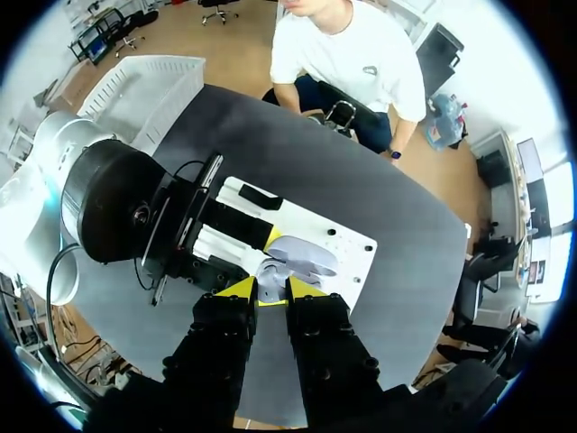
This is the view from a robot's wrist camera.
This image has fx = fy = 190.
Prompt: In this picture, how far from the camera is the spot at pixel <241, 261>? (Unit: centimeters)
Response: 29.3 cm.

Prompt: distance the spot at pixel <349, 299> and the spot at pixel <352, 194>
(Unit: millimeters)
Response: 195 mm.

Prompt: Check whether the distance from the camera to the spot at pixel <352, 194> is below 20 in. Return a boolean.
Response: True

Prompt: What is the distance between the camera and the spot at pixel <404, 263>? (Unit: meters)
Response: 0.327 m.

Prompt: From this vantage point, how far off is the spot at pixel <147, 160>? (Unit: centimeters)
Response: 8.4 cm.

